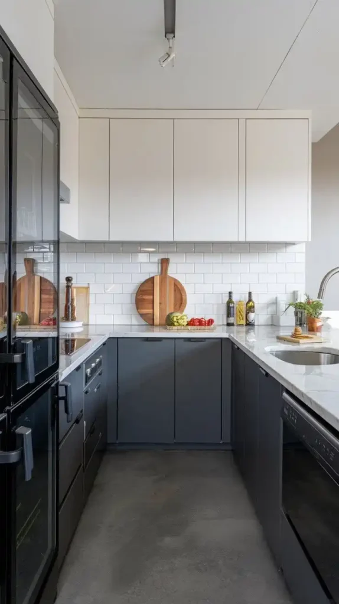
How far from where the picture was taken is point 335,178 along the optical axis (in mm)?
3885

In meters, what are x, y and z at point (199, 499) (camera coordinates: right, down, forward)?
(0.17, 1.11, 2.32)

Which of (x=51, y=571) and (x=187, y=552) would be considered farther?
(x=187, y=552)

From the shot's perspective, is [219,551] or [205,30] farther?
[205,30]

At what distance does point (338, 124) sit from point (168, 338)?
2608mm

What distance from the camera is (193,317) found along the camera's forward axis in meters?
3.53

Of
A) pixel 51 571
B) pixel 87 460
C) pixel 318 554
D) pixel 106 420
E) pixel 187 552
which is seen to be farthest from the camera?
pixel 106 420

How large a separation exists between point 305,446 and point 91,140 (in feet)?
8.93

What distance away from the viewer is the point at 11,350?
3.60ft

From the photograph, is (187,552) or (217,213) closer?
(187,552)

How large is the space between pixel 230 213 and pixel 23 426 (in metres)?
2.44

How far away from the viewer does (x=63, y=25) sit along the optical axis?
217cm

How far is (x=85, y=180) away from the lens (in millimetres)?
3191

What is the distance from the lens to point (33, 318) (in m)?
1.26

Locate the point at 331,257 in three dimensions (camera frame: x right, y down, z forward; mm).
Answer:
(1526, -420, 3889)

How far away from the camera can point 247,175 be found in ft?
10.4

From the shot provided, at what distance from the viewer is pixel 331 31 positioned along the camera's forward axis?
7.23 feet

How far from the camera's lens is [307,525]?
1.30 m

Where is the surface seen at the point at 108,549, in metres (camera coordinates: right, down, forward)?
(-0.27, 1.12, 1.87)

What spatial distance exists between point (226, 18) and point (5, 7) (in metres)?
1.25

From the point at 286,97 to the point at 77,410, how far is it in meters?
2.57

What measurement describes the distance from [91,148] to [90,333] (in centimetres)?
143

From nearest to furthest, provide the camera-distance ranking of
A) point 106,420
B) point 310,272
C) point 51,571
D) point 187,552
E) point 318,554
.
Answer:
point 318,554, point 51,571, point 187,552, point 106,420, point 310,272
